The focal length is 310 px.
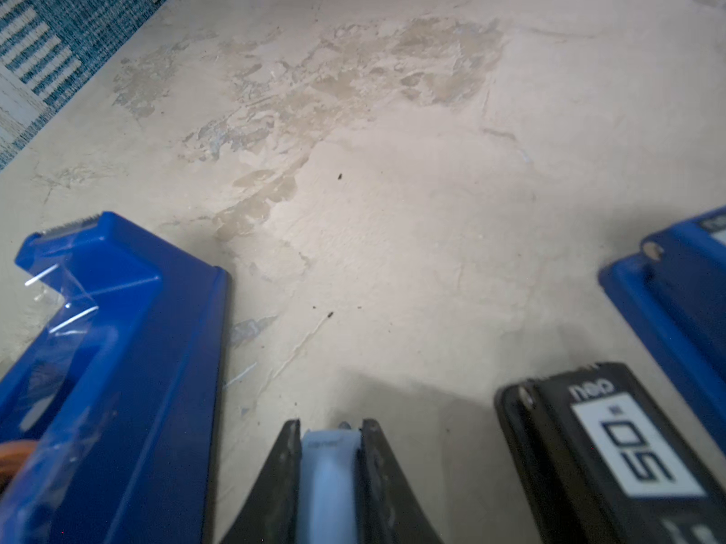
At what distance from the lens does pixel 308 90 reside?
220 mm

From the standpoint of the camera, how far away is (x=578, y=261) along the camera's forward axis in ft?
0.437

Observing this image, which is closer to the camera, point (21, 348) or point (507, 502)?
point (507, 502)

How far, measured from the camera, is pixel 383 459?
0.252 feet

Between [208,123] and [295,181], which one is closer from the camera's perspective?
[295,181]

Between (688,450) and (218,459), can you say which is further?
(218,459)

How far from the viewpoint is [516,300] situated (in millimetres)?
131

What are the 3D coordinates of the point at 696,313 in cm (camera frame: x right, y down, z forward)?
(9.8, 1.1, 10.1)

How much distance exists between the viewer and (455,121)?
7.01 inches

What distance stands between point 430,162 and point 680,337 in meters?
0.116

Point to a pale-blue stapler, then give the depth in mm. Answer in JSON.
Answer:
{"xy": [328, 485], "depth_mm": 80}

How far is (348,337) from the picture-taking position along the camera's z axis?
0.136 meters

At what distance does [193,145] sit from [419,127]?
16.8 cm

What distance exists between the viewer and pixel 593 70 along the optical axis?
174mm

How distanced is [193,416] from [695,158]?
0.228 meters

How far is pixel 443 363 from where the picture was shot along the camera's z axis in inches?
4.94

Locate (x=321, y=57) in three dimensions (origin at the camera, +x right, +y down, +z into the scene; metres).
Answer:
(-0.033, -0.156, 0.235)
